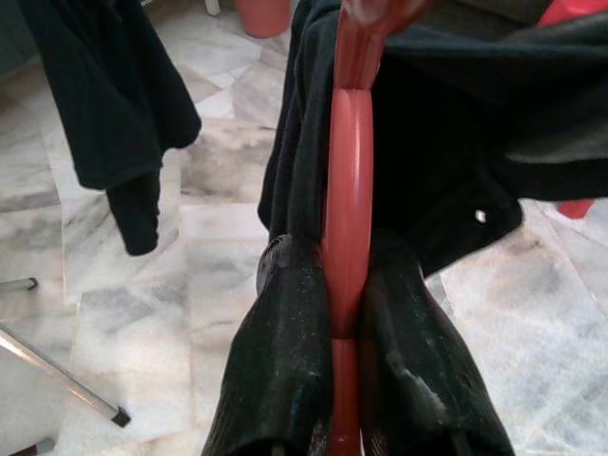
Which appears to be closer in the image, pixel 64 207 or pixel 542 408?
pixel 542 408

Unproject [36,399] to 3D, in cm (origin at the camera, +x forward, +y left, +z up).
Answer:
(82.0, 58.2, -36.5)

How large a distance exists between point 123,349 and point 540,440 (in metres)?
0.883

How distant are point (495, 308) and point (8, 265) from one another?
1.233 m

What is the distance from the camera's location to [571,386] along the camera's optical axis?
0.786 metres

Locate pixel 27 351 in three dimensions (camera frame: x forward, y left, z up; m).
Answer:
(0.666, 0.489, -0.214)

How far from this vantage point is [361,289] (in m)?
0.075

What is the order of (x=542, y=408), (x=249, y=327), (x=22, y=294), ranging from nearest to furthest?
(x=249, y=327) → (x=542, y=408) → (x=22, y=294)

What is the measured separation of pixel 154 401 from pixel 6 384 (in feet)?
1.124

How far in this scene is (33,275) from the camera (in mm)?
988

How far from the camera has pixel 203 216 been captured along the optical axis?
1.052 metres

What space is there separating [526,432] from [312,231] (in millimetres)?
875

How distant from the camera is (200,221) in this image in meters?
1.042

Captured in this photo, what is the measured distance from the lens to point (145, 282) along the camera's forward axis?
37.58 inches

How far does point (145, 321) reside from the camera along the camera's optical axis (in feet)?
2.957

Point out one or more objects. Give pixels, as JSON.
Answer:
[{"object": "red hanger", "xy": [349, 181]}]

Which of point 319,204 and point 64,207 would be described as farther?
point 64,207

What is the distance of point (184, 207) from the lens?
1.072 meters
